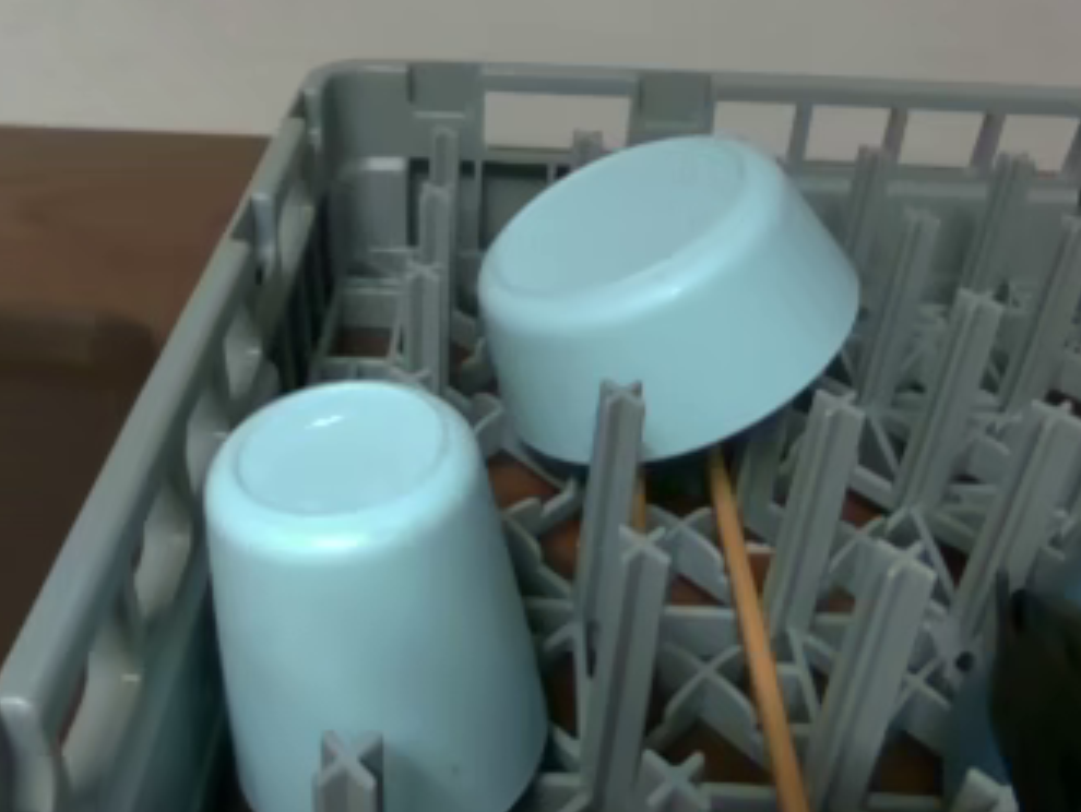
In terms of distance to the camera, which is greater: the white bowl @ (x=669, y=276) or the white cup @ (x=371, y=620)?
That would be the white bowl.

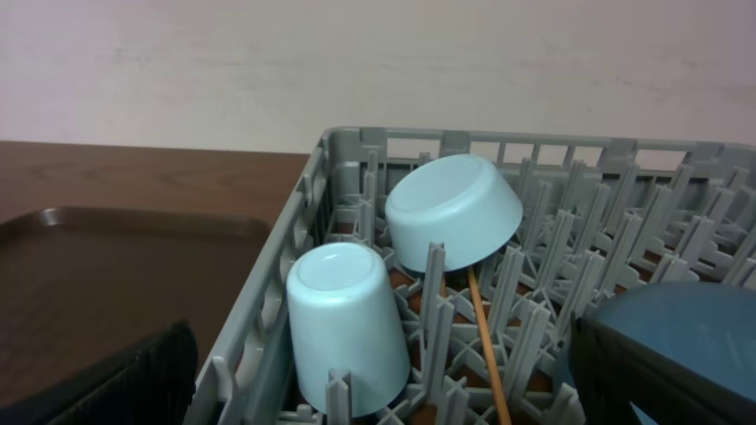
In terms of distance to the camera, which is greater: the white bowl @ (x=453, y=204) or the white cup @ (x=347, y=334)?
That would be the white bowl.

